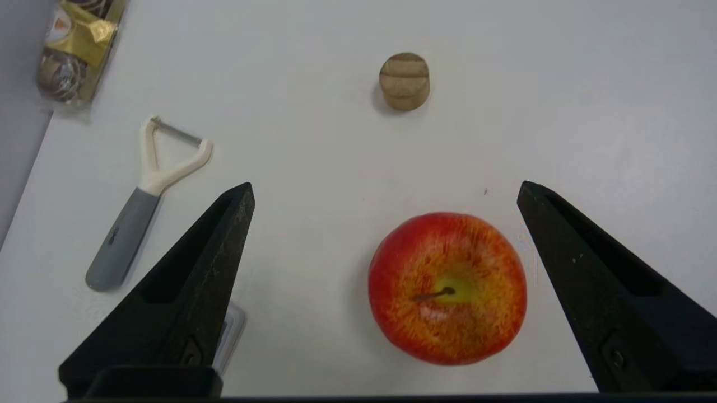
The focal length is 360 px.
Say which is nearer to the lens: the gold-wrapped snack @ [79, 51] or the spot at pixel [560, 276]. Answer: The spot at pixel [560, 276].
Are the camera and the spot at pixel [205, 245] more than 4.9 centimetres apart? True or false? Answer: True.
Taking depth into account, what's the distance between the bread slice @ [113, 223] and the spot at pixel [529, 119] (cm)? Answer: No bread slice in view, so I can't say.
Can you see the peeler? True or false? Answer: True.
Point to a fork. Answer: I can't tell, because I don't see any fork.
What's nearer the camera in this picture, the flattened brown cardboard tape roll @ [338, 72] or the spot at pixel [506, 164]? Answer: I don't see the flattened brown cardboard tape roll anywhere in the frame.
Point to the apple, then give the depth in cm. Answer: [448, 288], 16 centimetres
